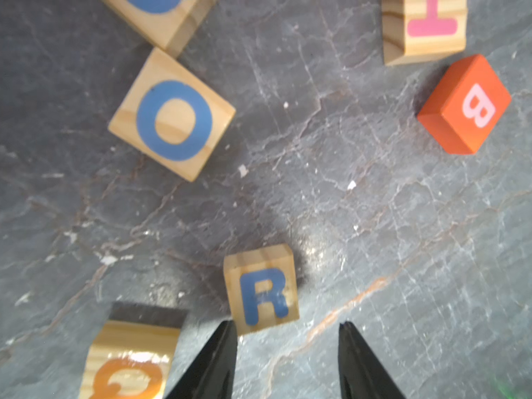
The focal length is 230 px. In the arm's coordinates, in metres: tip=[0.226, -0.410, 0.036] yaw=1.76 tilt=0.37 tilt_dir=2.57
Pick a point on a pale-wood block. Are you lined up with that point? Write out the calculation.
Pale-wood block: at (260, 273)
Spot straight below the gripper: (282, 327)
Offset right in the picture: about -0.009 m
Offset up in the picture: about 0.022 m
Picture right, in the arm's axes = (cos(yaw), sin(yaw)) = (cos(1.76), sin(1.76)) = (-0.188, 0.982)
Picture up, in the arm's axes = (-sin(yaw), cos(yaw)) = (-0.982, -0.188)
Move = offset right * picture right + offset up * picture up = -0.009 * (-0.188, 0.982) + 0.022 * (-0.982, -0.188) = (-0.020, -0.013) m
Target = tip + move = (0.226, -0.410) + (-0.020, -0.013) = (0.206, -0.423) m
Length of the move = sqrt((-0.020)^2 + (-0.013)^2) = 0.024 m
Lined up (within 0.02 m)? 0.024 >= 0.02, so no
